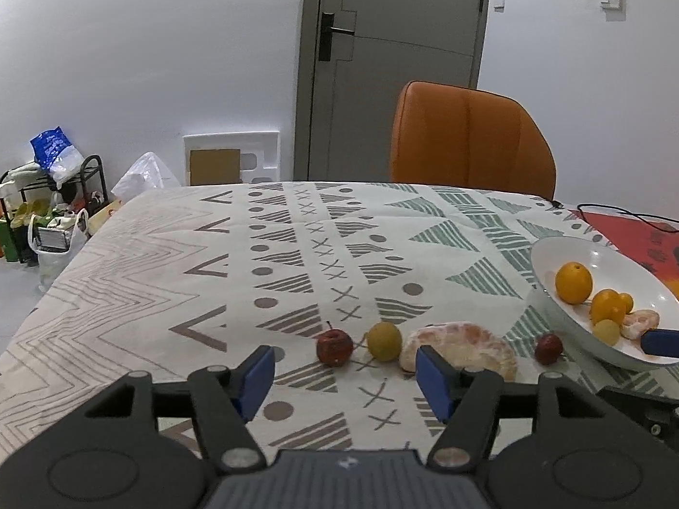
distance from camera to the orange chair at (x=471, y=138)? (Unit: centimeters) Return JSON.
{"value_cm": 81.2}
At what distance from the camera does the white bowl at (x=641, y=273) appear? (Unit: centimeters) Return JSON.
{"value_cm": 32.5}
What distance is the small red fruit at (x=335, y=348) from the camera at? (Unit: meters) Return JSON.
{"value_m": 0.237}
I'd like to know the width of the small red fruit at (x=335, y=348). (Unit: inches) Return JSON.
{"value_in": 1.0}
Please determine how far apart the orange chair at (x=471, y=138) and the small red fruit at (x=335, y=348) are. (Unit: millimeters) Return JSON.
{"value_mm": 754}
